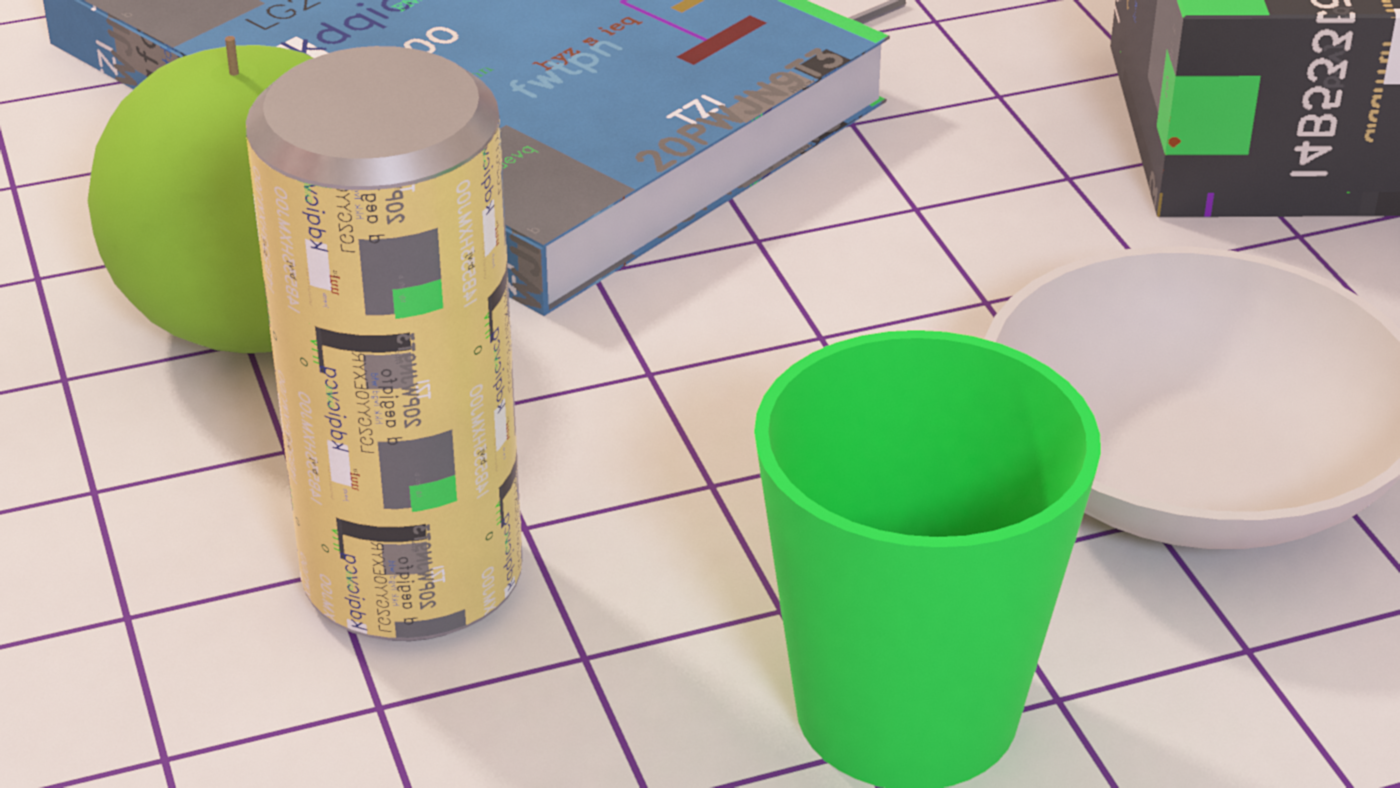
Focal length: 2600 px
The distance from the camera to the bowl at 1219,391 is 67.8 cm.
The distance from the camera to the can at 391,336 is 54.9 cm.
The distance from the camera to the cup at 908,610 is 52.8 cm.
